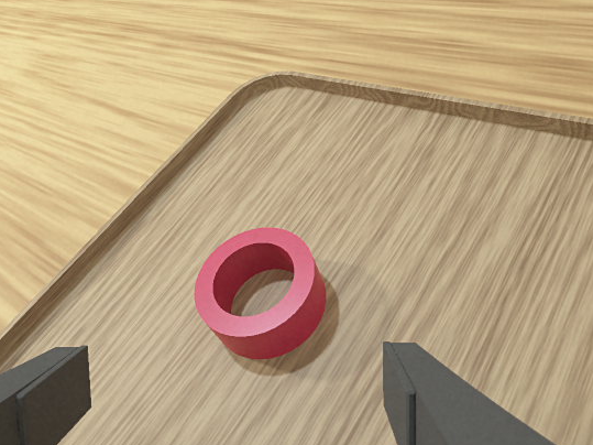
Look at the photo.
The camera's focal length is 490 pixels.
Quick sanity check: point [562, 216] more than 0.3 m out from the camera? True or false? false
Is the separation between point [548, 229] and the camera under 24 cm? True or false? true
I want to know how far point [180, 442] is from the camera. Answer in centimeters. 16.9 cm
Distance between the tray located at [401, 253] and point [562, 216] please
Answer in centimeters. 6.0 cm
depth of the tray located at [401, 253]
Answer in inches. 7.6 in
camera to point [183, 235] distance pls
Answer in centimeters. 23.2 cm
